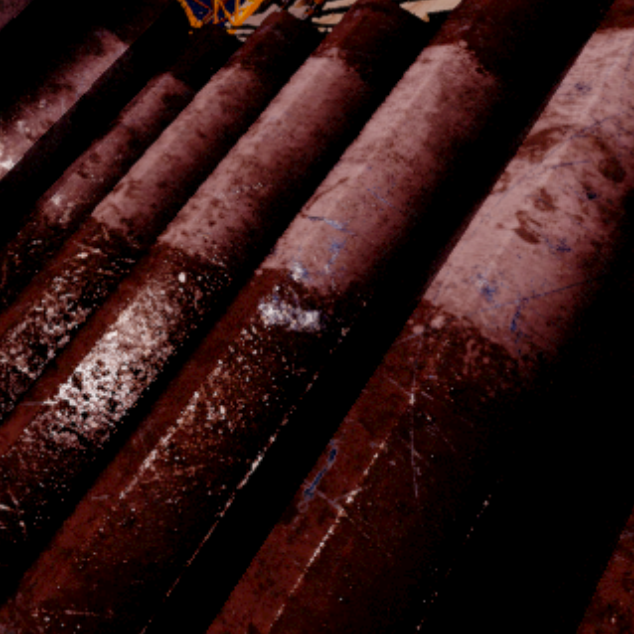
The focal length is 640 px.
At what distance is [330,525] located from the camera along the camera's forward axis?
112cm

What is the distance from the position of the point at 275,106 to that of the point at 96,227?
0.77m

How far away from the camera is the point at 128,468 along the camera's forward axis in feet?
4.67

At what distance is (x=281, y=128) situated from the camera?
2112 mm

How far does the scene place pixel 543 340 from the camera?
1.29m

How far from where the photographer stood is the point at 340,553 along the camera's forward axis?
1111 mm

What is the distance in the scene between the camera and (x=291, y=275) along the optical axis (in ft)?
5.27

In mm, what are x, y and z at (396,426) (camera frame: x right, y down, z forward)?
(139, 200, 1193)

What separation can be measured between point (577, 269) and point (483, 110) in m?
0.70

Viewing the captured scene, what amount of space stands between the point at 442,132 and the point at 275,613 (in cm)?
132

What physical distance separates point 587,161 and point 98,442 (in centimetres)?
141

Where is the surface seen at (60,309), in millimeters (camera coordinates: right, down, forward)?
(-904, -30, 2145)

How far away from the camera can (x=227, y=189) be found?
201 cm

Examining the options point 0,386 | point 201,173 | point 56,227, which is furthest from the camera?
point 56,227

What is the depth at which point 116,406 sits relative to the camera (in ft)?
5.78

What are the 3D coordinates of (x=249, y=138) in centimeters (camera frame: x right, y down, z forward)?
(-24, -61, 212)

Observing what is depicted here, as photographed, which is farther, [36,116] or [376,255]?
[36,116]

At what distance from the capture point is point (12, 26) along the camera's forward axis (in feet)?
8.21

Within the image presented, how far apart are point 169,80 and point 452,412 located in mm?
2280

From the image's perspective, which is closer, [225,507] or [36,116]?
[225,507]

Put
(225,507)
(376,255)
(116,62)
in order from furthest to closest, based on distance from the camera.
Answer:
(116,62) > (376,255) > (225,507)

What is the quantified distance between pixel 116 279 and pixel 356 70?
1119 mm

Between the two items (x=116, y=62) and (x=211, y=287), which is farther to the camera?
(x=116, y=62)
